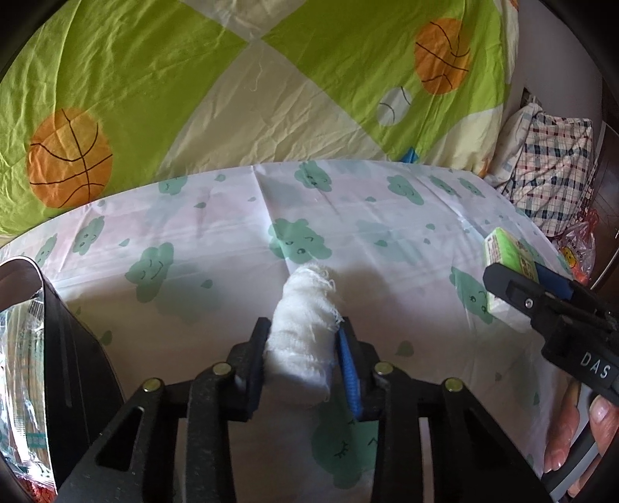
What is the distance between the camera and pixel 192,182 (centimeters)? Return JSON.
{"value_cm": 25.8}
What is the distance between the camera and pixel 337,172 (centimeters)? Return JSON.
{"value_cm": 29.6}
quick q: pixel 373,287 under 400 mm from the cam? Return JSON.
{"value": true}
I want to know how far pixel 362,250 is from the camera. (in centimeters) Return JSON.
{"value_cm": 19.4}
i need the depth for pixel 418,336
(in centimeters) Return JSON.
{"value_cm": 14.2}
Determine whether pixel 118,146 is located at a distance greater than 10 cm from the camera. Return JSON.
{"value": true}
